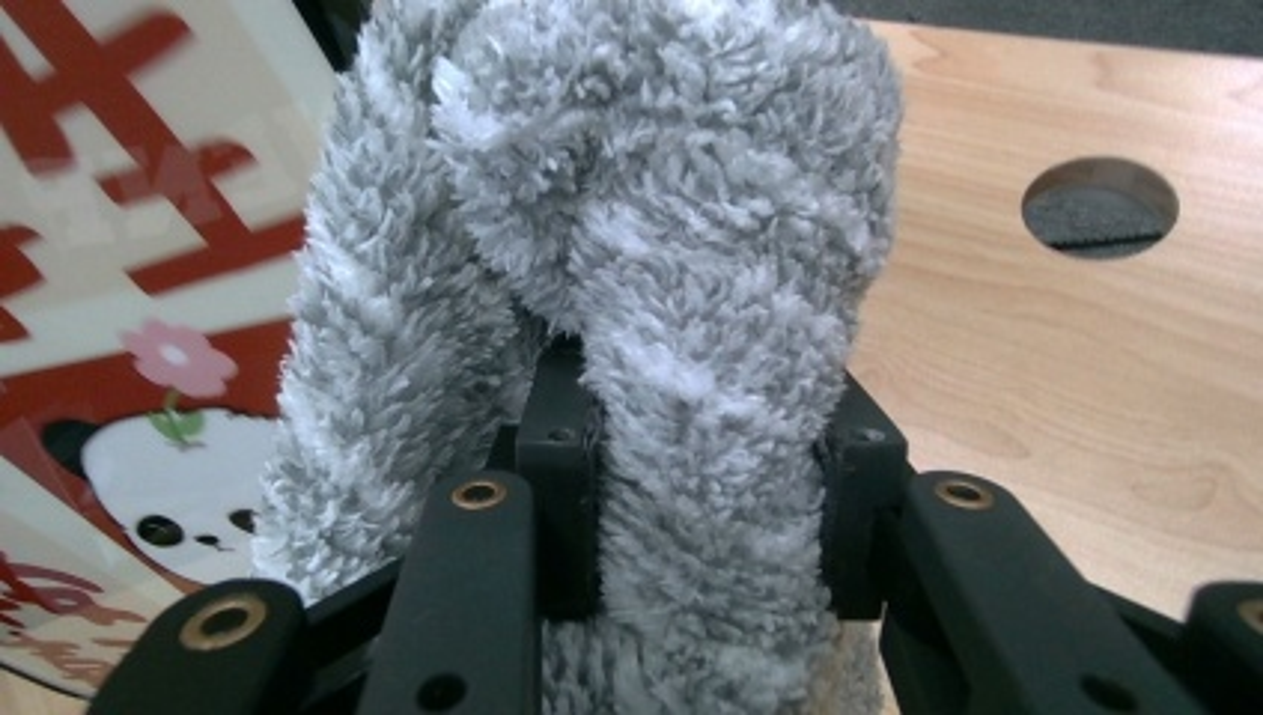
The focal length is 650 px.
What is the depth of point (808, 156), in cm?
6.9
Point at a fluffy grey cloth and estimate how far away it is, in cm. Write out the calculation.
Pixel: (641, 281)
Opposite edges: (296, 308), (842, 377)
Size in the image = sqrt((842 - 296)**2 + (377 - 308)**2) = 550 px
Physical size ~ 6.9 cm
Distance = focal length * physical size / size in the image = 650 * 6.9 / 550 = 8.2 cm
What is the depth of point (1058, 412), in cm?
21.7
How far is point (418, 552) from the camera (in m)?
0.062
